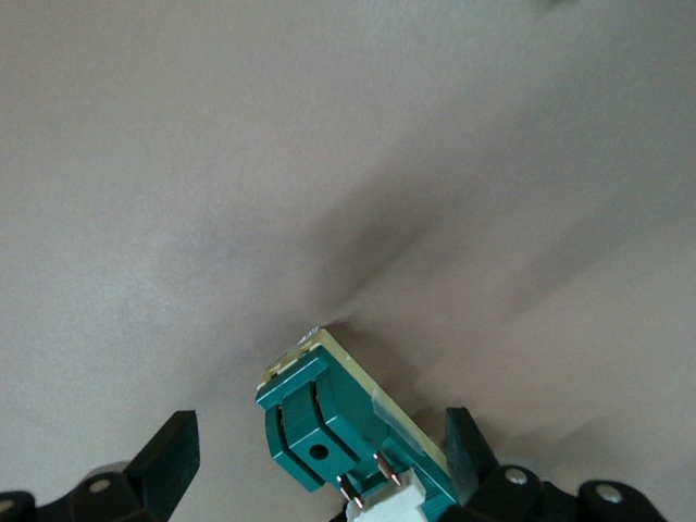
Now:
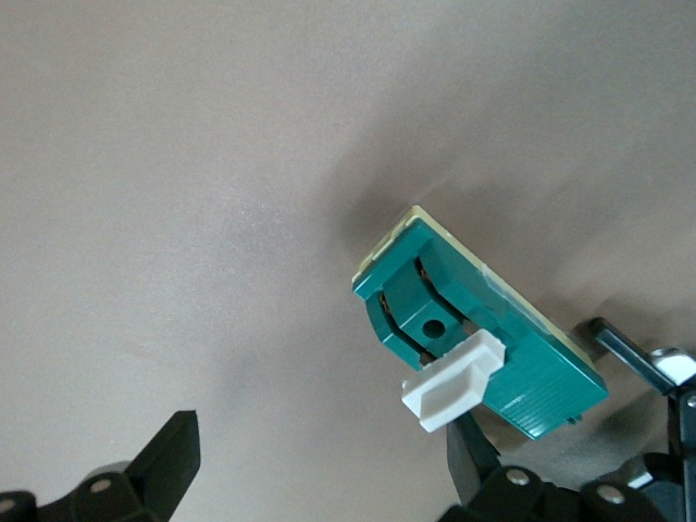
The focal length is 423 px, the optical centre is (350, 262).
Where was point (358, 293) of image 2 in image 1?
[260, 403]
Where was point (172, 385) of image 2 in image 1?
[67, 458]
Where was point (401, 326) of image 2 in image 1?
[291, 446]
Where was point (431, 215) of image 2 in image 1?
[335, 338]
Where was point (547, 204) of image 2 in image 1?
[433, 343]
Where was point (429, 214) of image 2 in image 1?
[332, 338]
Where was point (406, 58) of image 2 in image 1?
[326, 210]
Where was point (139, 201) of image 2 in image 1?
[63, 286]
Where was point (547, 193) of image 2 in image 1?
[434, 333]
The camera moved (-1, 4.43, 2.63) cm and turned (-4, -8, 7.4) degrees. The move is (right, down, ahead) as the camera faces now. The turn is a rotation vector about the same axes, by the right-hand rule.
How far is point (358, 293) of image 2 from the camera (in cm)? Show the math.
In image 1: (260, 403)
Lens distortion: small
Corrected for the turn = (260, 403) rotated by (4, 8, -7.4) degrees = (338, 375)
Disparity in y = 375 - 293 = 82 px
Pixels from centre = 375 - 262 = 113 px
Depth = (focal length * move down - pixels from centre * move ahead) / disparity = (423 * 4.43 - 113 * 2.63) / 82 = (1873.89 - 297.19) / 82 = 1576.7 / 82 = 19.2 cm
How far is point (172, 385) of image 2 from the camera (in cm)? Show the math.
In image 1: (67, 458)
Lens distortion: small
Corrected for the turn = (67, 458) rotated by (4, 8, -7.4) degrees = (175, 438)
Disparity in y = 438 - 385 = 53 px
Pixels from centre = 438 - 262 = 176 px
Depth = (focal length * move down - pixels from centre * move ahead) / disparity = (423 * 4.43 - 176 * 2.63) / 53 = (1873.89 - 462.88) / 53 = 1411.01 / 53 = 26.6 cm
